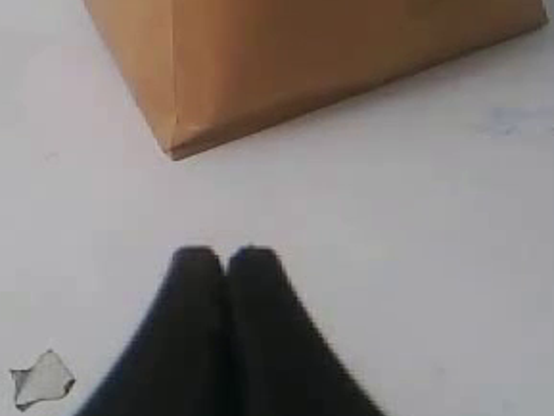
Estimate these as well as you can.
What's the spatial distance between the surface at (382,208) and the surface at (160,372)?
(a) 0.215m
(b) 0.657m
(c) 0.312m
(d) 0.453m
(c) 0.312m
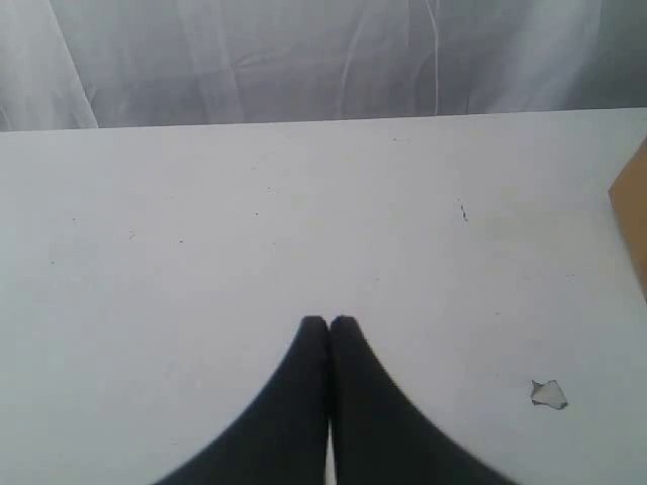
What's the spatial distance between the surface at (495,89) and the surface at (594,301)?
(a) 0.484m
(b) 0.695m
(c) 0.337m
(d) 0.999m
(a) 0.484m
